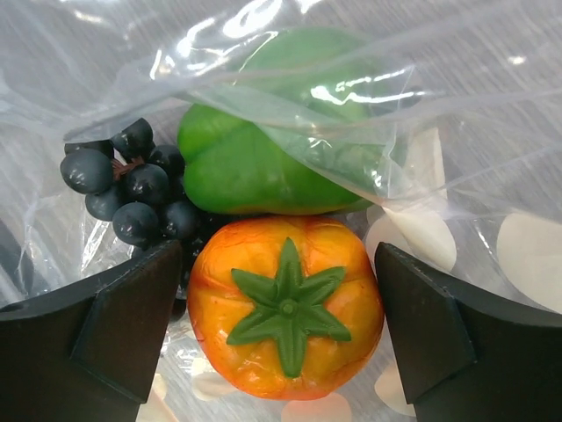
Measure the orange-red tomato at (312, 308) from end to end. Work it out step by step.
Actual span ≈ 7.2 cm
Endpoints: (188, 308), (382, 308)
Span in the image = 382 − 188 = 194 px
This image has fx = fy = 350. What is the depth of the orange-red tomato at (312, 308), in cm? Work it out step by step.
Distance from the camera = focal length × actual span ÷ span in the image = 350 × 7.2 ÷ 194 = 13.0 cm
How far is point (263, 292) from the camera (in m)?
0.114
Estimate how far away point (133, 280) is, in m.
0.102
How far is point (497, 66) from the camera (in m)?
0.166
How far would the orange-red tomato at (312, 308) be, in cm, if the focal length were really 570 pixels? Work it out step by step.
Distance from the camera = focal length × actual span ÷ span in the image = 570 × 7.2 ÷ 194 = 21.2 cm
